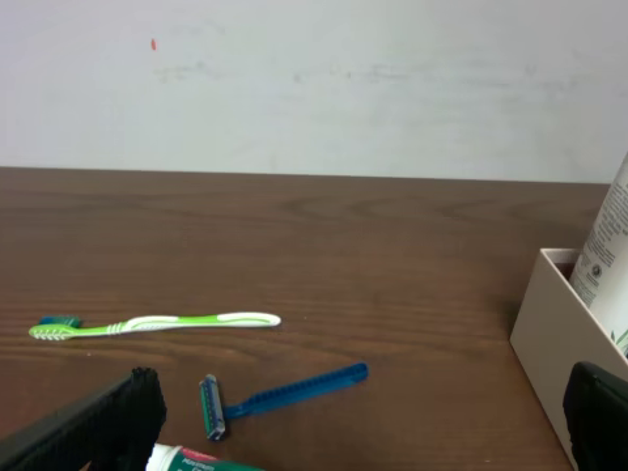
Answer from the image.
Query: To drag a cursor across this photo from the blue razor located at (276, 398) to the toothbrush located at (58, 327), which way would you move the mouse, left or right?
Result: left
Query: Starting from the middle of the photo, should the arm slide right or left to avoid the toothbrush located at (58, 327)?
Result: right
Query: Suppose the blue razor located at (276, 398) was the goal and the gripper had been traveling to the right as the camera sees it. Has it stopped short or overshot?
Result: overshot
